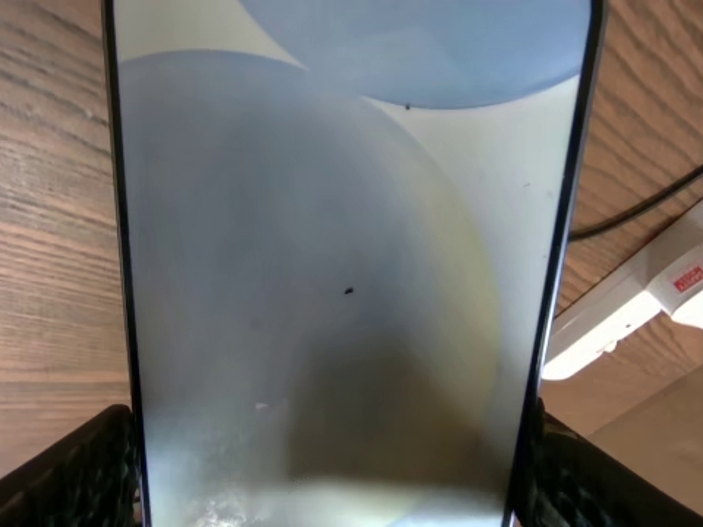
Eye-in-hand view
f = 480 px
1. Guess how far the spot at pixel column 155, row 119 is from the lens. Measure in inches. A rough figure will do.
3 inches.
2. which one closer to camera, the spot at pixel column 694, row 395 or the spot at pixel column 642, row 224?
The spot at pixel column 642, row 224.
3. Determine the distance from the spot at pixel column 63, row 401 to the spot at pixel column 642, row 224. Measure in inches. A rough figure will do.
14 inches.
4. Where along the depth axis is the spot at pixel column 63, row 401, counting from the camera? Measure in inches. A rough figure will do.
9 inches.
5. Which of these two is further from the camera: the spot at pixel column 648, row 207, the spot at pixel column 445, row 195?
The spot at pixel column 648, row 207.
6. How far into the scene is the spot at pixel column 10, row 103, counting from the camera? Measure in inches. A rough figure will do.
5 inches.
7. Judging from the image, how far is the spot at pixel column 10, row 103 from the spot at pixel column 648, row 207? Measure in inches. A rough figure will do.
13 inches.
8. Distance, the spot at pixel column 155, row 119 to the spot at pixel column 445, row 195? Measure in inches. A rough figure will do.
2 inches.
